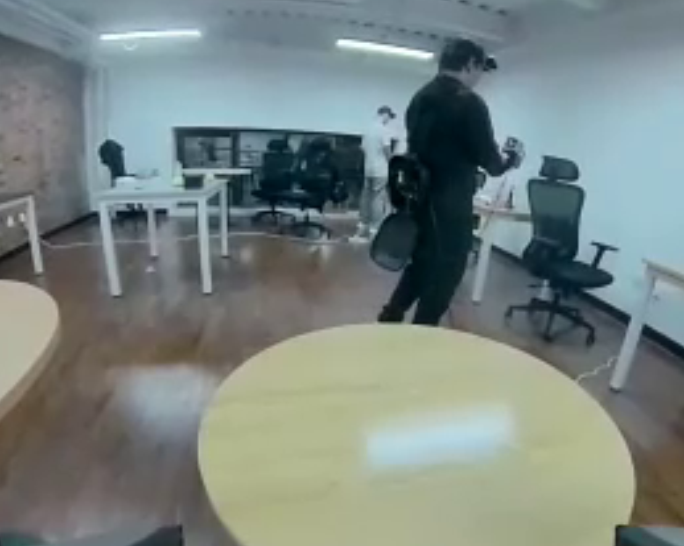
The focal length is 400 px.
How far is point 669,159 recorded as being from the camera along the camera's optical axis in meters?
2.403

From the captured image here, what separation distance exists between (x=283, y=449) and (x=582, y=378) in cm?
213.0

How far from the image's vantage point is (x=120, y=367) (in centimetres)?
197.1

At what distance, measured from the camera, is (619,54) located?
2811 mm

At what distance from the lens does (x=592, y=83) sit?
3183 mm

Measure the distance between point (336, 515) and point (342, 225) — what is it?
5.571 meters

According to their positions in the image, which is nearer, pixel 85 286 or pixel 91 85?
pixel 85 286

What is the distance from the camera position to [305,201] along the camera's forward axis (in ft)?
17.587

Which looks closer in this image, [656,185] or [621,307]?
[656,185]

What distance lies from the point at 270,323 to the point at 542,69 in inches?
154.76

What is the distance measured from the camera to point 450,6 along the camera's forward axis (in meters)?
4.281

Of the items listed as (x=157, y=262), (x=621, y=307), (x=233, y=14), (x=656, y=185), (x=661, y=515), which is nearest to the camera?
(x=661, y=515)

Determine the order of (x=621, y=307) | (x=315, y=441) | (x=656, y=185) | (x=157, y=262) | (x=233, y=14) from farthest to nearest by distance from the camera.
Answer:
(x=233, y=14)
(x=157, y=262)
(x=621, y=307)
(x=656, y=185)
(x=315, y=441)

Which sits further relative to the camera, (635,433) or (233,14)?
(233,14)

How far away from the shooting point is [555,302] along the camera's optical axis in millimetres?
2644

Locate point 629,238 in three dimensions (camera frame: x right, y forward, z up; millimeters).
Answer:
(2358, 2817, 358)

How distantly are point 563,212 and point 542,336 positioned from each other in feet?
3.118

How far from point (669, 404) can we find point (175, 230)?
5533 mm

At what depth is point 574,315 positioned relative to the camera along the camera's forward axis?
2.677 meters

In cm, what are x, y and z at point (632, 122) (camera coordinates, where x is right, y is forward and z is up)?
(233.4, 274.7, 134.6)

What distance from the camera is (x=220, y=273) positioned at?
355.0 centimetres

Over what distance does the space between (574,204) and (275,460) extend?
2977 mm

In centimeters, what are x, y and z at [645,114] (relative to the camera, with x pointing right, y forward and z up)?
(235.4, 260.0, 137.3)
